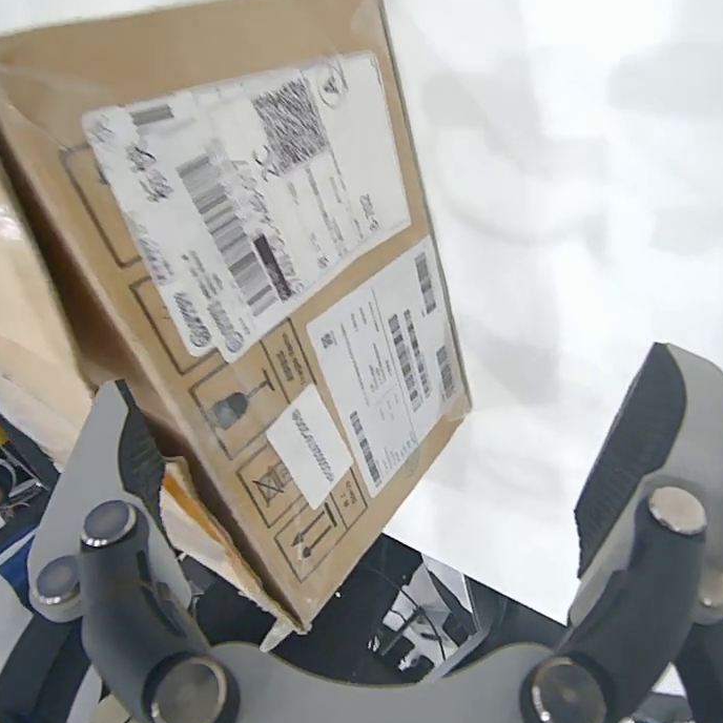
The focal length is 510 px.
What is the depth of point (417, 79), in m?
0.220
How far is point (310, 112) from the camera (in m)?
0.183
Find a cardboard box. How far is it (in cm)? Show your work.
Position in the image: (187, 204)
Edges: (101, 20), (218, 546)
Size in pixels = sqrt((218 - 101)^2 + (546 - 20)^2) = 539 px
Real size: about 17.3 cm
Distance from the camera = focal length * real size / size in pixels = 510 * 17.3 / 539 = 16.4 cm
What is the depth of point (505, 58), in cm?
19.6
